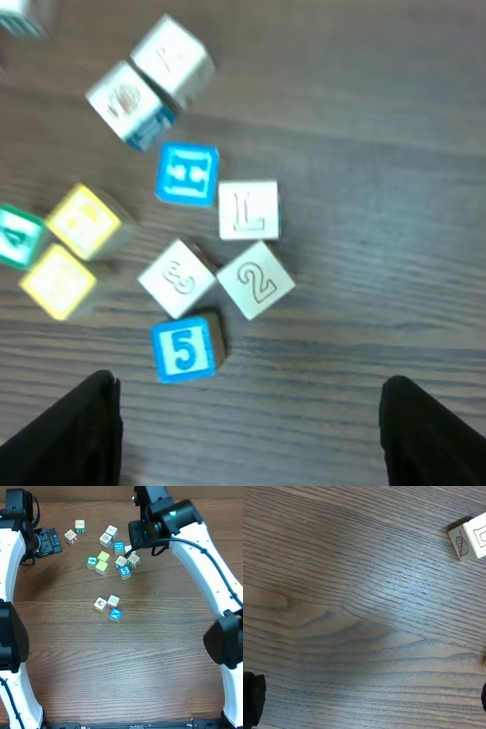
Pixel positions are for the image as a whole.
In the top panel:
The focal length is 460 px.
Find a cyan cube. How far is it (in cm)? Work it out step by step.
Pixel: (186, 174)
Endpoints: (184, 205), (190, 145)
Apparent size = √((190 - 184)² + (205 - 145)²) = 60 px
True size ≈ 3.2 cm
Distance = focal length × true size / apparent size = 460 × 3.2 / 60 = 24.5 cm
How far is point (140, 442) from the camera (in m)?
0.26
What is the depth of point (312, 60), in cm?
26.9
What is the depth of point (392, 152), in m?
0.26
